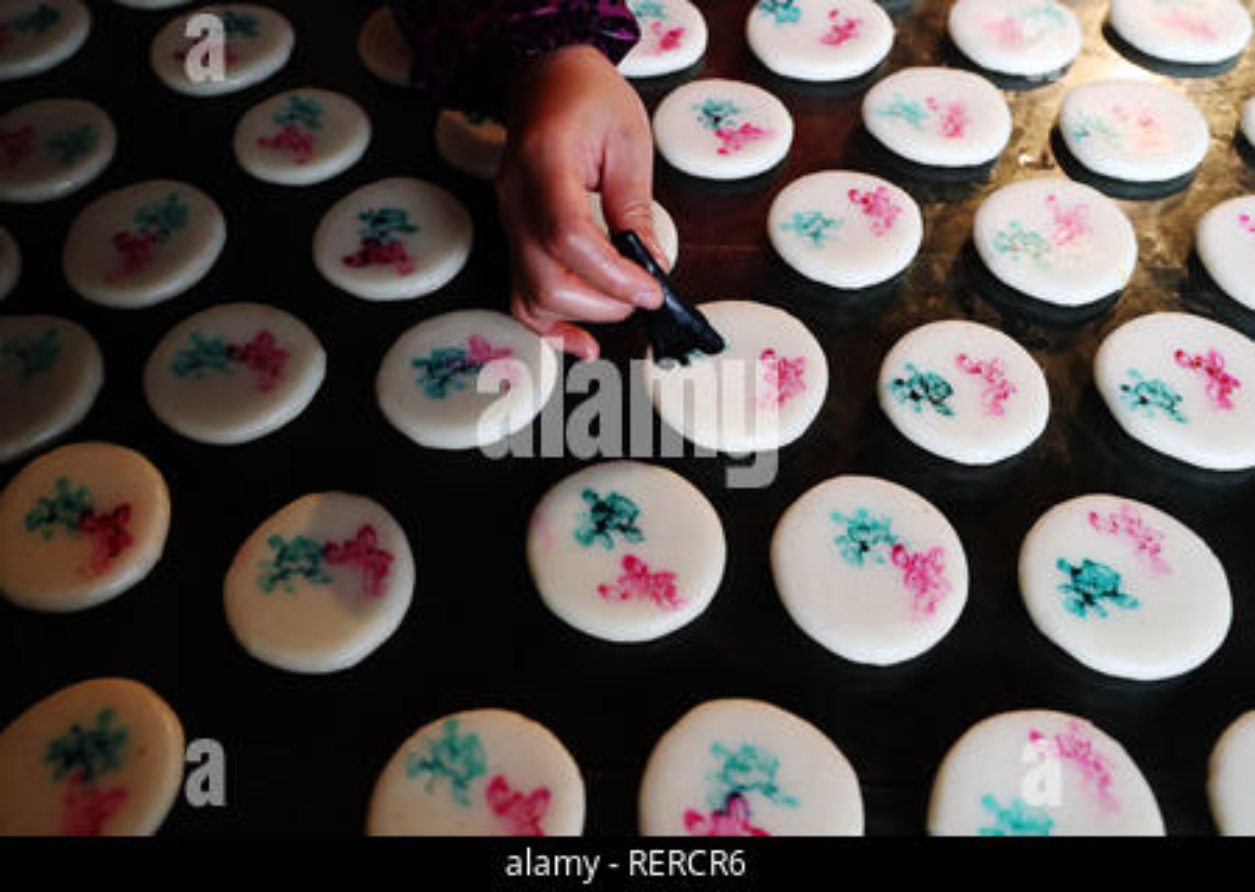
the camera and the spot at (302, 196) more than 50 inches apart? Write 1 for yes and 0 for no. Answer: 0
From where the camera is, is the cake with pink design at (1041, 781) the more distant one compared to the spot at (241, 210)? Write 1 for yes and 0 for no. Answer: 0
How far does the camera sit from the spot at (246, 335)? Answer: Approximately 22.4 inches
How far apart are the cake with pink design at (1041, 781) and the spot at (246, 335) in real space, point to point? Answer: Approximately 14.9 inches
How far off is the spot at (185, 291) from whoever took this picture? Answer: Approximately 23.4 inches
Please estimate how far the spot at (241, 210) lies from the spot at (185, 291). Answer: Approximately 2.2 inches
